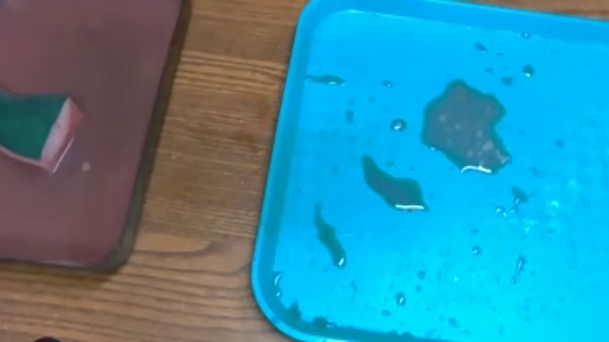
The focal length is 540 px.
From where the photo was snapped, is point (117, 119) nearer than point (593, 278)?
No

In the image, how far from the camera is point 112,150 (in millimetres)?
410

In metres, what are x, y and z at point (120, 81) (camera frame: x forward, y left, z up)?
(0.437, 0.147, 0.072)

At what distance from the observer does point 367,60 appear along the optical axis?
448 mm

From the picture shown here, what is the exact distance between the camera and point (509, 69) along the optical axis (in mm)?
446

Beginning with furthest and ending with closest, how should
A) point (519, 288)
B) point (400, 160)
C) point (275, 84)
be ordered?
1. point (275, 84)
2. point (400, 160)
3. point (519, 288)

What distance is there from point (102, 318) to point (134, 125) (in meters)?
0.15

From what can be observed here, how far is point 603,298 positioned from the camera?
0.36 meters

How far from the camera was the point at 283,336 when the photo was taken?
1.171ft

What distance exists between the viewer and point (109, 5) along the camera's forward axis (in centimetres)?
46.8

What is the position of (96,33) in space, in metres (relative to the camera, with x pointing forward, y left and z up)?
(0.456, 0.174, 0.115)

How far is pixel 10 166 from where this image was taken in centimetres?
40.4

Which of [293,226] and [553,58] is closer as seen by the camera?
[293,226]

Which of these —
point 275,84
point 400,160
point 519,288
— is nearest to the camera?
point 519,288

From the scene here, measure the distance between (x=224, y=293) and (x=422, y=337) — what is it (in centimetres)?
13.7

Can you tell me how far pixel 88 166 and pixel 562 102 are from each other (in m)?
0.38

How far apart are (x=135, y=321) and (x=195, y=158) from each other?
0.411ft

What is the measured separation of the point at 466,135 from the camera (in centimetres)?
41.9

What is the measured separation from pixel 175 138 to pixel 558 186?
298 millimetres

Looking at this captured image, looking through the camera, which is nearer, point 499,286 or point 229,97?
point 499,286

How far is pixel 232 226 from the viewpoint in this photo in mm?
390

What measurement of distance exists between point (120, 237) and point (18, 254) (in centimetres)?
7.1

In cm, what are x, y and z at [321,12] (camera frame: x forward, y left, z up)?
(46.0, -1.5, 13.6)
